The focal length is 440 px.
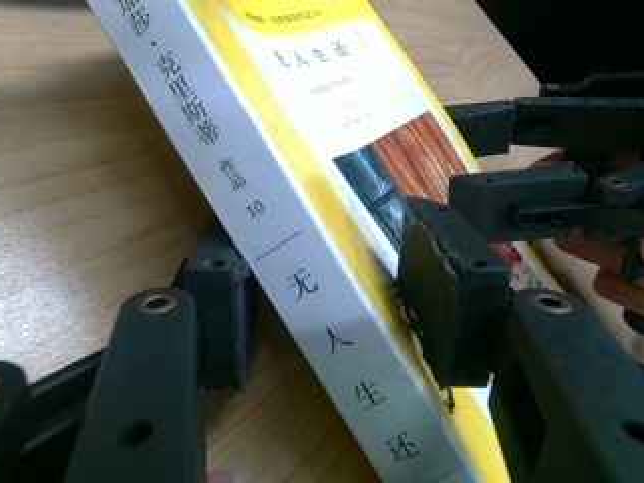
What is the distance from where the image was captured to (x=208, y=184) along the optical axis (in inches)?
3.40

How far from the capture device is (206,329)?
0.255 feet

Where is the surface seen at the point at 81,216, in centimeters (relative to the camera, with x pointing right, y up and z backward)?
(-5.4, 0.6, -9.6)

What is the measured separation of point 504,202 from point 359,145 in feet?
0.166

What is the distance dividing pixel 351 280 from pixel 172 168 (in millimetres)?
64

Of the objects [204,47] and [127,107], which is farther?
[127,107]

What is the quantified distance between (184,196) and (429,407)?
7.9 centimetres

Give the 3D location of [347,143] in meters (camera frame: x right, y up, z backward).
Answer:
(0.008, 0.030, -0.136)

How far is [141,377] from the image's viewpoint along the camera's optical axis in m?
0.056

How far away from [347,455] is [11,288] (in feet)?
0.274

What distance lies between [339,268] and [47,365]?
5.7cm

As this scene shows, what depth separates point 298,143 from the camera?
104 millimetres

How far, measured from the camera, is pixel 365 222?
11.9 cm

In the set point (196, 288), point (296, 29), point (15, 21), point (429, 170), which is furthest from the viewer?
point (429, 170)

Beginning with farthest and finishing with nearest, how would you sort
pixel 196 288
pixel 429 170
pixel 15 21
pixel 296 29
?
pixel 429 170, pixel 296 29, pixel 15 21, pixel 196 288

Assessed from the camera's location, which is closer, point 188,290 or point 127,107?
point 188,290

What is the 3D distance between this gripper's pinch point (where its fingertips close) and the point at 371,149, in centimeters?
4.8

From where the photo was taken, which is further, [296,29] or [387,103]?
[387,103]

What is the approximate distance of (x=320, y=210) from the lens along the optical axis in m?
0.087

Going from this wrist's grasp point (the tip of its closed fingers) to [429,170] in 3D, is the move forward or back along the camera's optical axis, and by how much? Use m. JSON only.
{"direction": "forward", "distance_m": 0.052}

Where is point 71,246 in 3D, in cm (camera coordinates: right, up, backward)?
(-5.4, -0.1, -9.1)

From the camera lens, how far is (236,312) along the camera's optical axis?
3.12 inches

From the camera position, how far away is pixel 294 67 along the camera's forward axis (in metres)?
0.134

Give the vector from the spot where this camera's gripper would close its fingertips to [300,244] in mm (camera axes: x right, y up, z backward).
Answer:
(-9, 1, 28)

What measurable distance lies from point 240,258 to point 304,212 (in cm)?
1.6

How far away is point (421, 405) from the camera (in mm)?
84

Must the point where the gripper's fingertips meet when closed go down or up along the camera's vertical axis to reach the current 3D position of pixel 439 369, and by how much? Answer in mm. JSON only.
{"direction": "down", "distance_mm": 22}
